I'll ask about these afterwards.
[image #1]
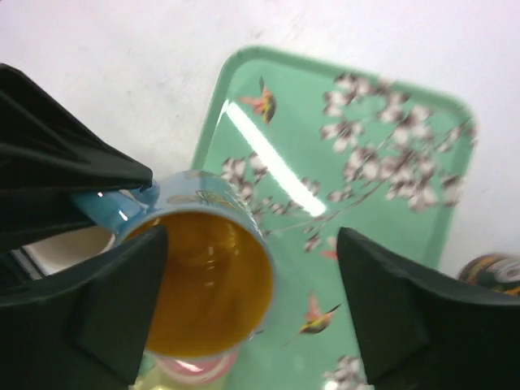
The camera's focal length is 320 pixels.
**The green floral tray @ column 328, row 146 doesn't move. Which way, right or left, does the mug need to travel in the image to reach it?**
Right.

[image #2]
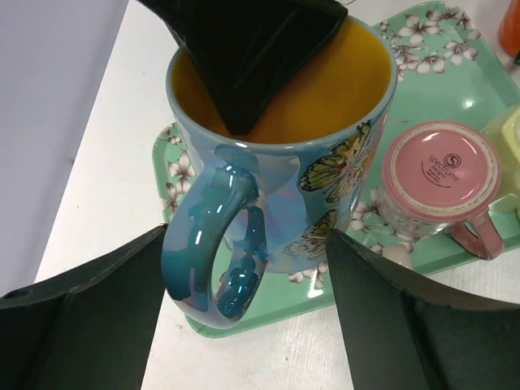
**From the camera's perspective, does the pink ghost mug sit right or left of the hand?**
Right.

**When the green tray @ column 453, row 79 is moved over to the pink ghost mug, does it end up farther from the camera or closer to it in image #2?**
Closer.

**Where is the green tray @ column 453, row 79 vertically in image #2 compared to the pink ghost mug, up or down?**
Up.

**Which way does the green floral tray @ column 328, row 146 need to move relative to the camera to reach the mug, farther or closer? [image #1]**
Closer.

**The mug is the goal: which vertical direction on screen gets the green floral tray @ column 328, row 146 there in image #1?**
Down.

